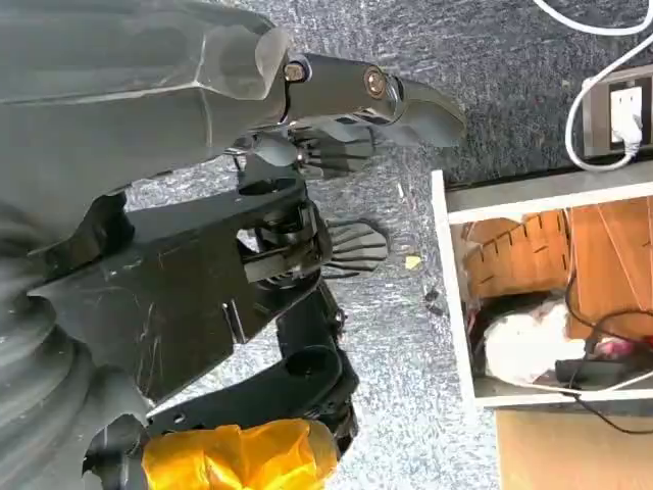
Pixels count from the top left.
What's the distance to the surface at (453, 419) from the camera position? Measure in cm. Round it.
105cm.
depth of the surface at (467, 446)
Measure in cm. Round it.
108cm.
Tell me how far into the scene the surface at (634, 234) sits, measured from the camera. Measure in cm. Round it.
70cm.
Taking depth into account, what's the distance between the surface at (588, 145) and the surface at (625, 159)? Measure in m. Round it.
0.06m.
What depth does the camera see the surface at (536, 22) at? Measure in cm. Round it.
66cm.
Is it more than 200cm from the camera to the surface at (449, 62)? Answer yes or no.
No.
